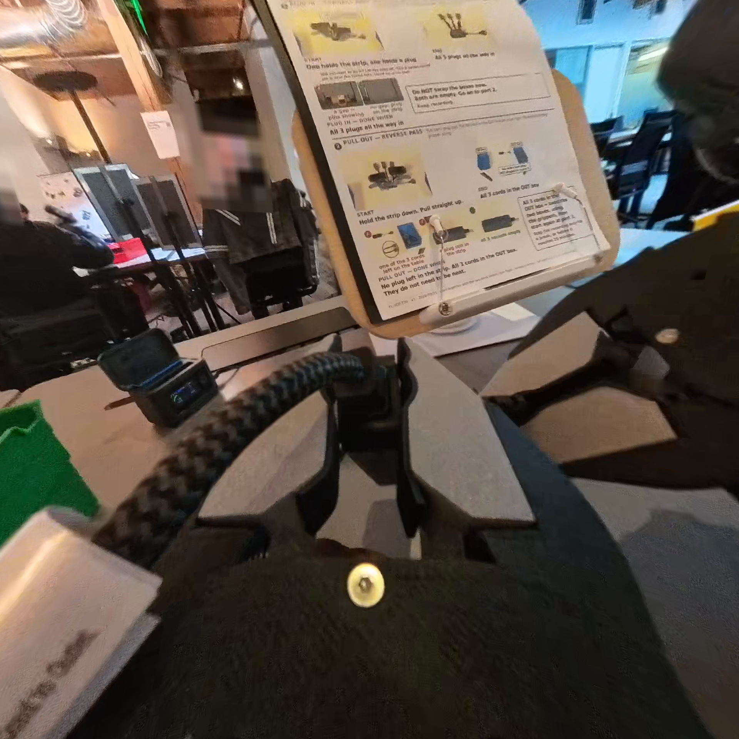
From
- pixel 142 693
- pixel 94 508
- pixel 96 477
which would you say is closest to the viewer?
pixel 142 693

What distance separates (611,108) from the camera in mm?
4806

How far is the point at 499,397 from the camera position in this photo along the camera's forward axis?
0.497 ft

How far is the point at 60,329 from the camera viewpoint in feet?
5.250

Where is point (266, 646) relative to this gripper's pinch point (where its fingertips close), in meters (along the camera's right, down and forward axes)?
(-0.014, 0.053, -0.109)

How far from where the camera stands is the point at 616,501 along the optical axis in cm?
20.5

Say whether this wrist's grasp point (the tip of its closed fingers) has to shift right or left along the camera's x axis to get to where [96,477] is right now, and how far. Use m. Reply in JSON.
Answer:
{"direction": "left", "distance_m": 0.264}

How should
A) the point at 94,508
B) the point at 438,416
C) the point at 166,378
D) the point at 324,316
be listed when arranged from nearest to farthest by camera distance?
the point at 438,416, the point at 94,508, the point at 166,378, the point at 324,316

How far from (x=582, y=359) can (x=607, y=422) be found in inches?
1.12

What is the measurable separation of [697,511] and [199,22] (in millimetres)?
6473

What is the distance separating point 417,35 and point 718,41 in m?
0.386

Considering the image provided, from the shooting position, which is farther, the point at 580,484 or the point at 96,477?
the point at 96,477

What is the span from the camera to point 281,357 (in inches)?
17.87

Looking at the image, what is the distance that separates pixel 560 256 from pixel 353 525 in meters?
0.332

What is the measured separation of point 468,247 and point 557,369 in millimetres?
208

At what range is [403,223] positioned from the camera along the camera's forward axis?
0.291m

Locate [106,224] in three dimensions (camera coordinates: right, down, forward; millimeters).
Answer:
(-1225, -678, 1446)

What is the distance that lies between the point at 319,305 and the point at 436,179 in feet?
1.180

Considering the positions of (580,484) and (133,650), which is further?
(580,484)

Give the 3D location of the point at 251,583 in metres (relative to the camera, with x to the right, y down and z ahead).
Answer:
(-0.019, 0.034, 0.050)

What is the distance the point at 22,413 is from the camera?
0.228 metres

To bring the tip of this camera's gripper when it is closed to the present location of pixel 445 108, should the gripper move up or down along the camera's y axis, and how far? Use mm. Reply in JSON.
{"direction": "up", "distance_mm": 244}

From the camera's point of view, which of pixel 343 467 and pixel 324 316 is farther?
pixel 324 316

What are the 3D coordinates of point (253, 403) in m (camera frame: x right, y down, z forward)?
(-0.025, 0.007, 0.067)

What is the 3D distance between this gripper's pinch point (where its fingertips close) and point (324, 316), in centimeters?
42.8

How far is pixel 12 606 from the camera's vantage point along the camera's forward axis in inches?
1.52

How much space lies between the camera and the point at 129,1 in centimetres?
328.9
